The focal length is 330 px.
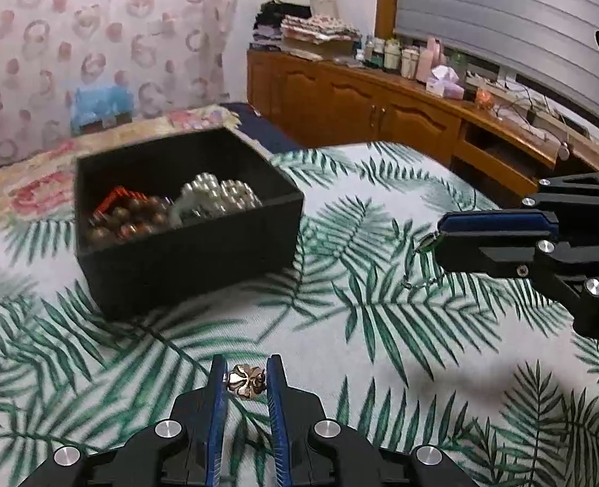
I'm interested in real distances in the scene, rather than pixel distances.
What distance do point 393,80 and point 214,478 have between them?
5.210 ft

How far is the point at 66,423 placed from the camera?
11.5cm

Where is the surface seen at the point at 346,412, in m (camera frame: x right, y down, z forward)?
(0.026, 0.083, 0.149)

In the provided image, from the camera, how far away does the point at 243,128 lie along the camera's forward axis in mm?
1242

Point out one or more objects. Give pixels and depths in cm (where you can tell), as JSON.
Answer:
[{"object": "thin chain", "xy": [418, 272]}, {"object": "box", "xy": [188, 224], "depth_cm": 15.7}, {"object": "small gold flower charm", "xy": [245, 383], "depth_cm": 11.8}, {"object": "leaf-print cloth", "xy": [5, 348], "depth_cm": 13.6}]

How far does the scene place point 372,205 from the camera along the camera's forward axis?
302 millimetres

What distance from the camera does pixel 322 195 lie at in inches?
11.95

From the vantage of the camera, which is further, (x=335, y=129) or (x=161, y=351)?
(x=335, y=129)

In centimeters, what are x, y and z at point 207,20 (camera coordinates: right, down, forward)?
(-49.2, -140.6, 166.2)

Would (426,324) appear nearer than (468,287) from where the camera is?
Yes

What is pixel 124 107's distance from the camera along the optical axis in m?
1.620

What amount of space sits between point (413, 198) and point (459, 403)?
0.711ft

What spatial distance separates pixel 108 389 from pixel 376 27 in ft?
6.837

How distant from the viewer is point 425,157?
42.6 cm

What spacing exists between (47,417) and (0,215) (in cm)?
96.0

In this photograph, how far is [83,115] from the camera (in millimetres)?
1502

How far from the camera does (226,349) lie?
168 millimetres

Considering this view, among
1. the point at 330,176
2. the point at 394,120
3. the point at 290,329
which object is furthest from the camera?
the point at 394,120
